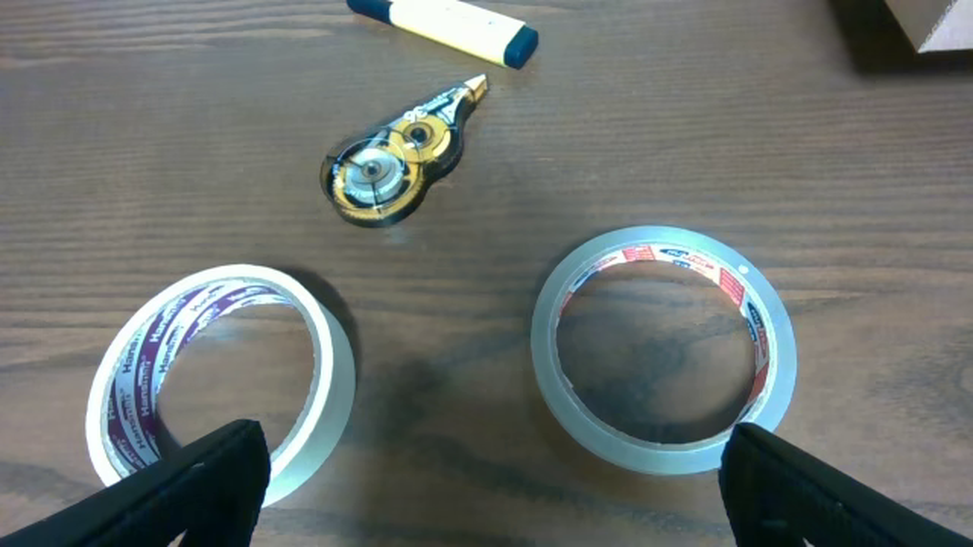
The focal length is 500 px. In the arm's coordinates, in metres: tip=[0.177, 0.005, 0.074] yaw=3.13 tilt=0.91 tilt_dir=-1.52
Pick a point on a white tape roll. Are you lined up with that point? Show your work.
White tape roll: at (221, 289)
Where the gripper would land, going straight down: (508, 477)
Gap right in the image ≈ -0.115 m
Gap up in the image ≈ 0.069 m
Image right, in the arm's axes = (cos(yaw), sin(yaw)) = (cos(3.13), sin(3.13)) = (-1.000, 0.012)
Image up, in the arm's axes = (-sin(yaw), cos(yaw)) = (-0.012, -1.000)
Move = gap right × image right + gap up × image up = -0.115 × (-1.000, 0.012) + 0.069 × (-0.012, -1.000) = (0.114, -0.070) m
New position = tip + move = (0.177, 0.005) + (0.114, -0.070) = (0.291, -0.065) m
Length of the move = √(0.114² + (-0.070)²) = 0.134 m
Lined up (within 0.02 m)? 0.134 ≥ 0.02, so no
